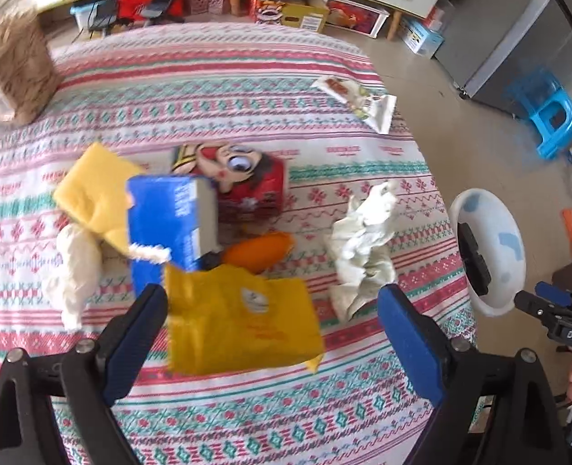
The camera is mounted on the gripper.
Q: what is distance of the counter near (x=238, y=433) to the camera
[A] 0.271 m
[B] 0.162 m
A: [B] 0.162 m
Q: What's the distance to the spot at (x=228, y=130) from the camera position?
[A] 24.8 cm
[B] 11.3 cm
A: [A] 24.8 cm
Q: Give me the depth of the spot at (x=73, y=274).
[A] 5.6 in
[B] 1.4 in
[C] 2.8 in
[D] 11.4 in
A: [A] 5.6 in
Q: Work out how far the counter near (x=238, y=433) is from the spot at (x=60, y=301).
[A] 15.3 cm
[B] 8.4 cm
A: [A] 15.3 cm
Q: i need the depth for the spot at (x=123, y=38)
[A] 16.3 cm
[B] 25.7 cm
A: [B] 25.7 cm
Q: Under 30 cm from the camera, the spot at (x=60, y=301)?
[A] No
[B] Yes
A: [B] Yes
